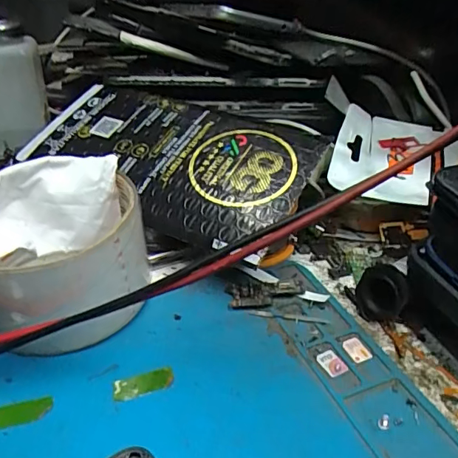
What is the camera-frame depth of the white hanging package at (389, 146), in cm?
26.7
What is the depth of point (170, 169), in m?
0.267
